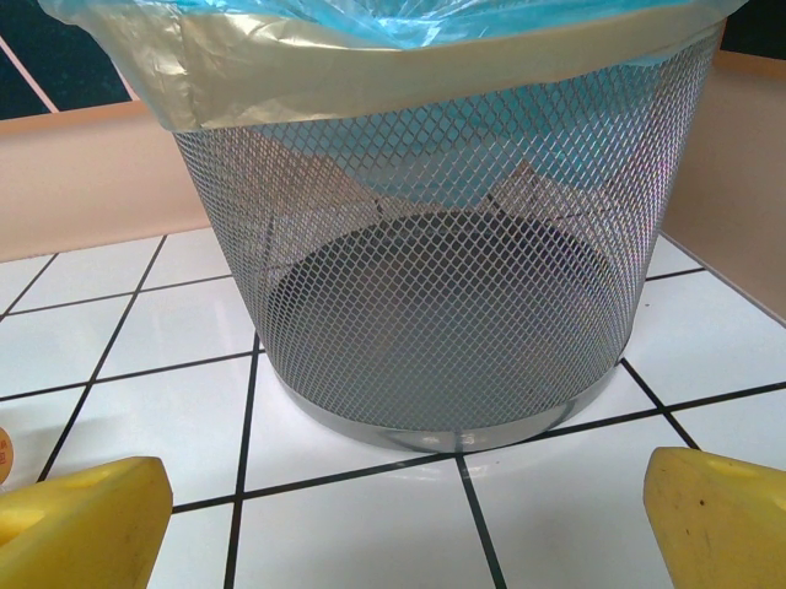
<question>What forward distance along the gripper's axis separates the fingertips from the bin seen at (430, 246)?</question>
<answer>Estimated 2.9 inches.</answer>
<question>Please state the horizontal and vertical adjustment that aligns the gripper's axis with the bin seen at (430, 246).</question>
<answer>It's 0.4 inches right and 0.8 inches up.</answer>
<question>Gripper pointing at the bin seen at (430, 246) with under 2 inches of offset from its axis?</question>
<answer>Yes.</answer>
